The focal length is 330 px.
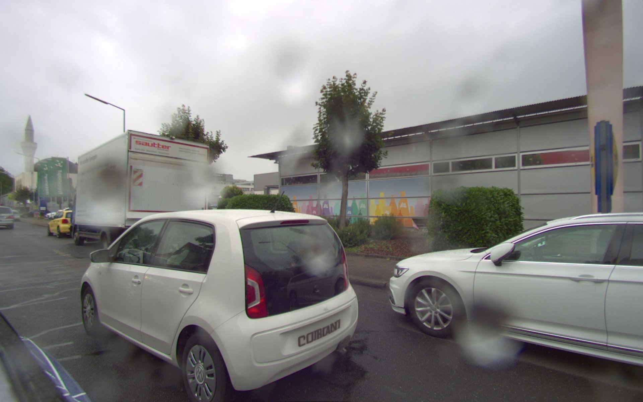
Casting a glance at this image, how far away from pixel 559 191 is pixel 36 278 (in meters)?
16.5

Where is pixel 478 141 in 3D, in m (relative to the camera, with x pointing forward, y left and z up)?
(14.83, -7.19, 2.53)

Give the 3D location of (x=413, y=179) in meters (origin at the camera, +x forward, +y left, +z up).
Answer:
(16.93, -4.93, 1.01)

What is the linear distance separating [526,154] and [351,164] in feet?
23.7

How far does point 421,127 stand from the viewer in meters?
15.5

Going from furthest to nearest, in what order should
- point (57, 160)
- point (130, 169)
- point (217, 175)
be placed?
point (57, 160)
point (217, 175)
point (130, 169)

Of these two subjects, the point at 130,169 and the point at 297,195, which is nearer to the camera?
the point at 130,169

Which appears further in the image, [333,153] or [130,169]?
[333,153]

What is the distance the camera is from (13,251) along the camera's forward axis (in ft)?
39.8

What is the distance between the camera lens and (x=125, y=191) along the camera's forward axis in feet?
31.2

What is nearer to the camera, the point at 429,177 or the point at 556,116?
the point at 556,116

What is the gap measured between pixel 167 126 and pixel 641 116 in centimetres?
2270

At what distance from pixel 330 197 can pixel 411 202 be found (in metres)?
5.44

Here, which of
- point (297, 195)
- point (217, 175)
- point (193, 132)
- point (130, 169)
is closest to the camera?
point (130, 169)

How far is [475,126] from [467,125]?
0.32 m

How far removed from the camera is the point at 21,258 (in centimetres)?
1021

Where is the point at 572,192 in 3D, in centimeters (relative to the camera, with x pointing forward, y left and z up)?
(1255, -963, 28)

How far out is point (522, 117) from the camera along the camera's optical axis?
13413 mm

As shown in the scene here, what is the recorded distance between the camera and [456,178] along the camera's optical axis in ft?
50.7

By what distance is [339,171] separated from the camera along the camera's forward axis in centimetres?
1319

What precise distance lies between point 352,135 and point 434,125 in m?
5.87

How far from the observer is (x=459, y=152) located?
606 inches

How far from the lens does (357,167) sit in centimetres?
1318
